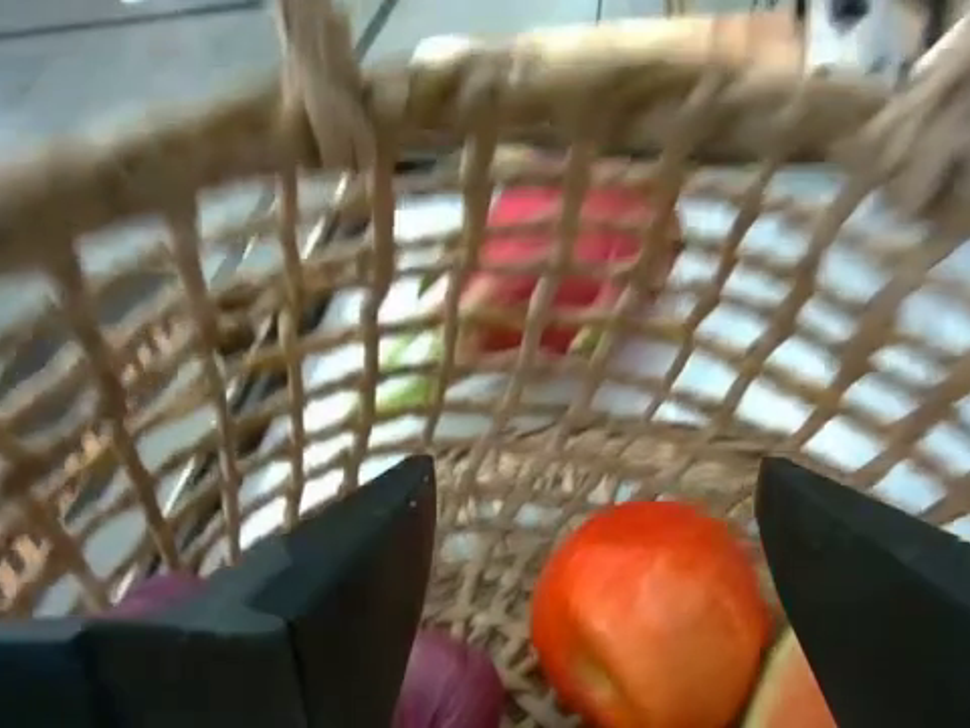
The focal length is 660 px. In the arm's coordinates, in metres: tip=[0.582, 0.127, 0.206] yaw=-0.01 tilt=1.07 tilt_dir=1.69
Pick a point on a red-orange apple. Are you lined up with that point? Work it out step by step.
Red-orange apple: at (653, 609)
Where the gripper would land if it went straight down: (655, 665)
Offset right in the picture: about 0.002 m
Offset up in the picture: about 0.014 m
Picture right, in the arm's axes = (cos(yaw), sin(yaw)) = (cos(-0.01), sin(-0.01)) = (1.000, -0.010)
Picture up, in the arm's axes = (-sin(yaw), cos(yaw)) = (0.010, 1.000)
Move = offset right * picture right + offset up * picture up = 0.002 * (1.000, -0.010) + 0.014 * (0.010, 1.000) = (0.002, 0.014) m
New position = tip + move = (0.582, 0.127) + (0.002, 0.014) = (0.584, 0.141) m
Distance to move = sqrt(0.002^2 + 0.014^2) = 0.014 m
Lined up (within 0.02 m)? 0.014 < 0.02, so yes
